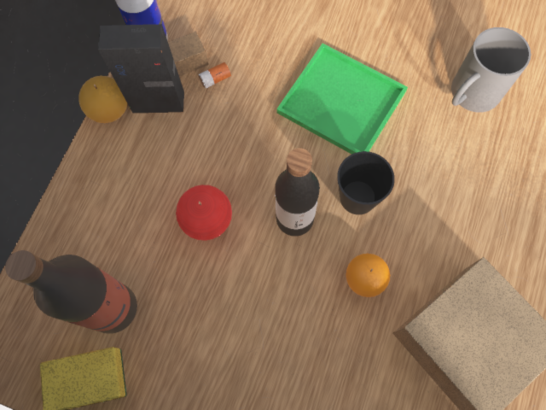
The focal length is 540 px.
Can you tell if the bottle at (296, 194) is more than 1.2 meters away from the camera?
No

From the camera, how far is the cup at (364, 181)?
Approximately 0.865 meters.

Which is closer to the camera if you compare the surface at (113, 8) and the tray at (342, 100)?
the tray at (342, 100)

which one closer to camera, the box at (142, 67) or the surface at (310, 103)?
I'd say the box at (142, 67).

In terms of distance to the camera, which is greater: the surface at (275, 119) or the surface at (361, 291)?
The surface at (275, 119), it's more distant.

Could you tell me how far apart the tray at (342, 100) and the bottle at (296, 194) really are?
I get 0.292 meters.

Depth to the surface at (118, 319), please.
Estimated at 0.751 meters.

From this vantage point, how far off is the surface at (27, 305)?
About 0.820 meters from the camera.

